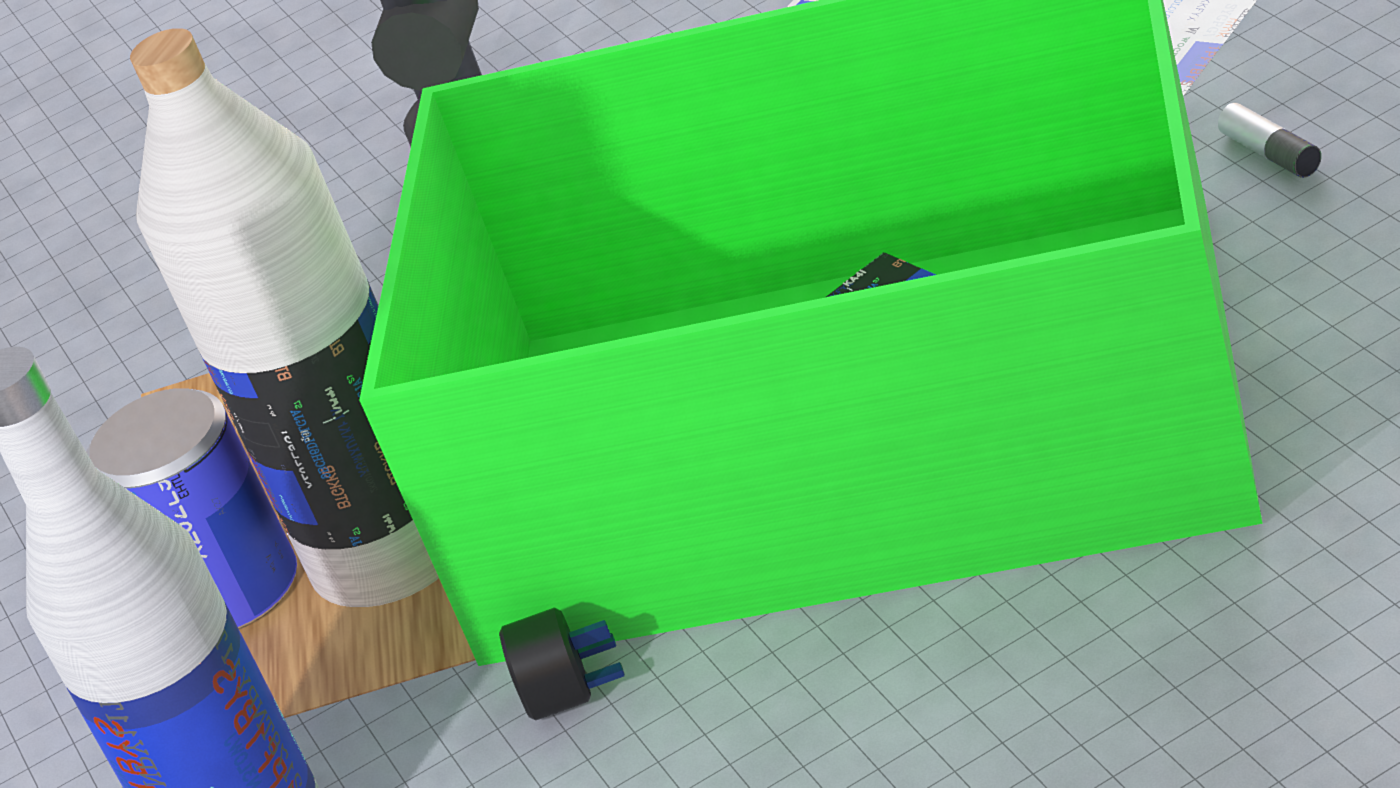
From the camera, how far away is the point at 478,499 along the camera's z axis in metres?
1.34

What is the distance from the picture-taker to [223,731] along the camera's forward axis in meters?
1.25

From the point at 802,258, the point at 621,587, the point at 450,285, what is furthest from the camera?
the point at 802,258

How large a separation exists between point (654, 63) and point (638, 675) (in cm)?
32.4

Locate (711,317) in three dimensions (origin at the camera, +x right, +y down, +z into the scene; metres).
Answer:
(0.006, -0.041, 1.575)

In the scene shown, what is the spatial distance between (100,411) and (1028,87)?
1.874ft

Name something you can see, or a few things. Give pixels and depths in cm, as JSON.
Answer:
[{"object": "bottle", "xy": [275, 319], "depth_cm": 135.8}, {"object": "plug", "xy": [555, 661], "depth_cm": 134.1}]

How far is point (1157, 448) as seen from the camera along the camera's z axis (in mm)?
1310

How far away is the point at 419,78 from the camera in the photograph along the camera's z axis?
5.646 feet

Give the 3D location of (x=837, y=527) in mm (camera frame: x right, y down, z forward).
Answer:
(64, 62, 1346)

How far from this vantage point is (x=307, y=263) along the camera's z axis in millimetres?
1354

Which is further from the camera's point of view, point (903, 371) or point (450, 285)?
point (450, 285)

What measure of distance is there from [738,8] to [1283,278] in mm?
488

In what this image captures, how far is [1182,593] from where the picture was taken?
51.81 inches

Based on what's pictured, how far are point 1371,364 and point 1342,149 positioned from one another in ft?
0.60

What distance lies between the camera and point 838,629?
4.463 ft

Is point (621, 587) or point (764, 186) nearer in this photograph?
point (621, 587)

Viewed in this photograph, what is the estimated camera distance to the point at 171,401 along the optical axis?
4.789 ft
